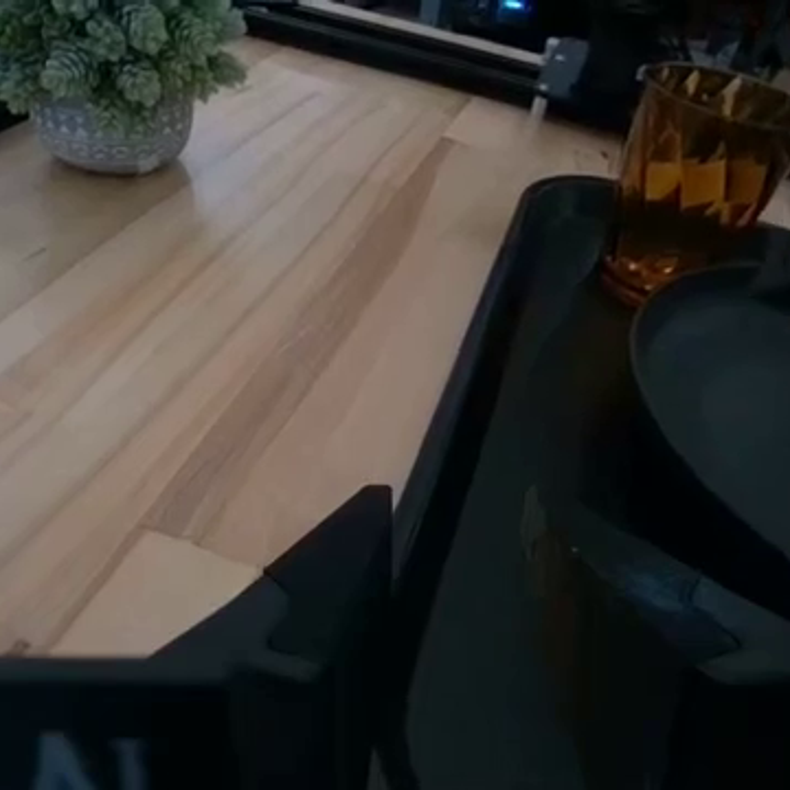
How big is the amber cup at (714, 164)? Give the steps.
Real span ≈ 10.7 cm
Edges: (686, 270), (738, 75)
Apparent span = sqrt((738 - 686)^2 + (270 - 75)^2) = 202 px
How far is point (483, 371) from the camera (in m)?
0.318
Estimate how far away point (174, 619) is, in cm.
22.6
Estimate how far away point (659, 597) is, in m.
0.070
